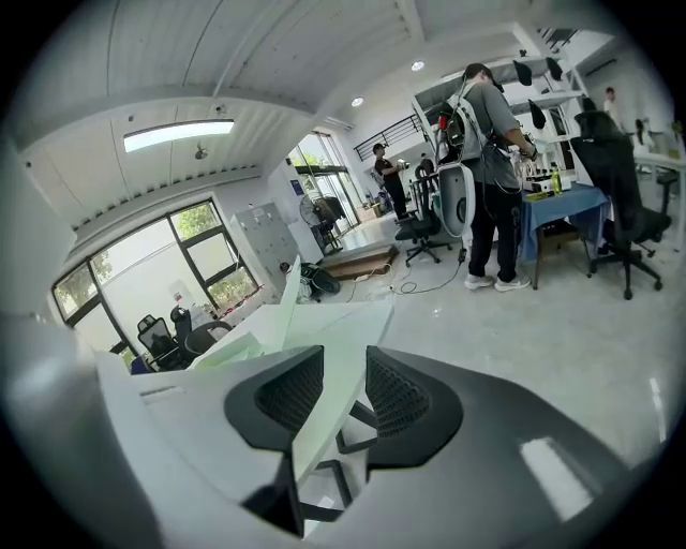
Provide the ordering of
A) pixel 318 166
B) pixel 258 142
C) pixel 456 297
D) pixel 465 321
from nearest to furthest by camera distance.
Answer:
pixel 465 321, pixel 456 297, pixel 258 142, pixel 318 166

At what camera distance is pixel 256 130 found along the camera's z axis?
6.511 feet

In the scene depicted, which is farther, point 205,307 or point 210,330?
point 205,307

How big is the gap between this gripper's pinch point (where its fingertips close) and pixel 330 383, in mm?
177

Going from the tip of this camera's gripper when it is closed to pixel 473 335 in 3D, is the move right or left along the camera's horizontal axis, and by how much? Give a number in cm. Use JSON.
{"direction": "right", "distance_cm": 86.6}

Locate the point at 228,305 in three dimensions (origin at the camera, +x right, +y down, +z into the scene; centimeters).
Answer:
(-221.6, 71.8, 273.5)

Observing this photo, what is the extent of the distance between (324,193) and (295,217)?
68.22 inches

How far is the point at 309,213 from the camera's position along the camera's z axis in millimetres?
4225

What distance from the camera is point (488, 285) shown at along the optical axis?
3.693 feet

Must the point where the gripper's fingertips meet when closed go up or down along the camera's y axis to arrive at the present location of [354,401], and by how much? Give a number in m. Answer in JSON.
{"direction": "down", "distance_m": 0.137}

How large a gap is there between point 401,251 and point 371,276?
72.1 centimetres

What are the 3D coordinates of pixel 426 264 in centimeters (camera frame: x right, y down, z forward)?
(105.8, -4.8, 194.5)

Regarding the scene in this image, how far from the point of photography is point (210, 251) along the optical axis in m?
2.609

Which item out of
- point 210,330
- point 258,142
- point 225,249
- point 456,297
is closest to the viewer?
point 456,297

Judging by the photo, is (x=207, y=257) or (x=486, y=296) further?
(x=207, y=257)

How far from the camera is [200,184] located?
7.250 ft

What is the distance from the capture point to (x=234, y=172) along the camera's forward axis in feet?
8.958

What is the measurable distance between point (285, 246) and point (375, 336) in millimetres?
3136

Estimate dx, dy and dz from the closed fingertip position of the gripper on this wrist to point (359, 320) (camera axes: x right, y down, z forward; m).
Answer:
(0.043, 0.062, 0.243)

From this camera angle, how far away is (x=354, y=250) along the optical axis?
323.5cm

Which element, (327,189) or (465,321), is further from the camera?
(327,189)

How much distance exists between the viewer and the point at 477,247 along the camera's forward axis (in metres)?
1.091

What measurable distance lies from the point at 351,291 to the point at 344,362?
2032 mm

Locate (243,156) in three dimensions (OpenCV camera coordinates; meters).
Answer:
(-1.915, -2.162, 2.480)

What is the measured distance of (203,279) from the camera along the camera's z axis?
242.8 centimetres

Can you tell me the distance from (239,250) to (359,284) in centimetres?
248.9

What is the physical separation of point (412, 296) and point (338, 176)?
5100mm
